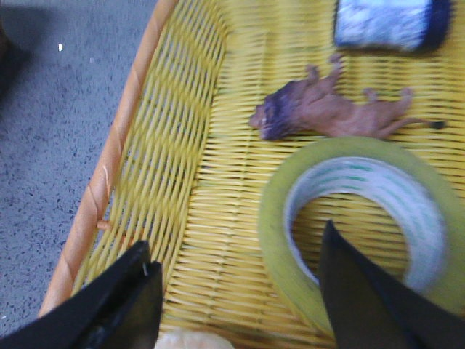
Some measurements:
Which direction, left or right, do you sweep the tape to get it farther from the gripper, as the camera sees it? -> Right
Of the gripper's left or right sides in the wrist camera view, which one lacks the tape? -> Left
